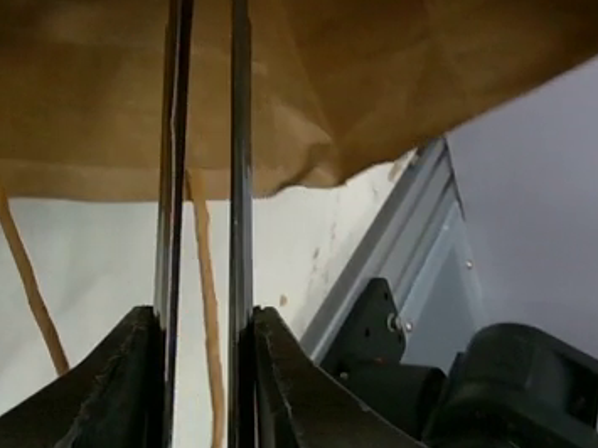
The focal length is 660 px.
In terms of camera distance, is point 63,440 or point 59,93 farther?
point 59,93

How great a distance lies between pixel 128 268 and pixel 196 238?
0.112 feet

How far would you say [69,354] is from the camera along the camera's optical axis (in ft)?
0.852

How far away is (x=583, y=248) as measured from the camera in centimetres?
63.7

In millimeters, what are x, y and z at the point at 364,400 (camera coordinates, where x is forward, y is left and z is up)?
(396, -38, -105)

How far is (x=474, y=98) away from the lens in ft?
0.759

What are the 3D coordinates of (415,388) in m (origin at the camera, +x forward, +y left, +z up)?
(0.392, -0.067, -0.096)

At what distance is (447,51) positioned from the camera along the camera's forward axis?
23.4 cm

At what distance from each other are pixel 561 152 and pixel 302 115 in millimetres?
411

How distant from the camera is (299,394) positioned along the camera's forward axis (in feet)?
0.313

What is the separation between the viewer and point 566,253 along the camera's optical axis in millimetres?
647

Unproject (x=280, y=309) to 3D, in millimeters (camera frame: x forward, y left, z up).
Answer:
(392, 12, -50)

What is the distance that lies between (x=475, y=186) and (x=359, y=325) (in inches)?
10.16

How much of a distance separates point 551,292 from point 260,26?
52.6cm

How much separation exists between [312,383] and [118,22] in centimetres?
16.3

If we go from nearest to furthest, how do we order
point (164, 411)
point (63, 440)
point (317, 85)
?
point (63, 440) < point (164, 411) < point (317, 85)

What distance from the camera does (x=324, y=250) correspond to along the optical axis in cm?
44.0

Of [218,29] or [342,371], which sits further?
[342,371]

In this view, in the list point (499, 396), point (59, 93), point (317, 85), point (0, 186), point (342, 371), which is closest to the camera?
point (0, 186)

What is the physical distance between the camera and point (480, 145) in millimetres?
623

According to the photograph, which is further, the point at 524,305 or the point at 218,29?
the point at 524,305

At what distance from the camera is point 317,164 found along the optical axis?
25.5cm
